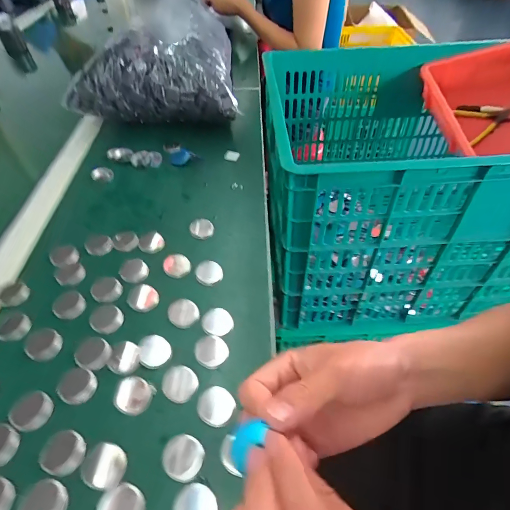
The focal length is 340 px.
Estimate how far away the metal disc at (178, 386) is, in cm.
31.3
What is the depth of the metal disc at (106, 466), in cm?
27.0
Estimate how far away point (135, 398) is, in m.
0.304
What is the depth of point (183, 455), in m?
0.270
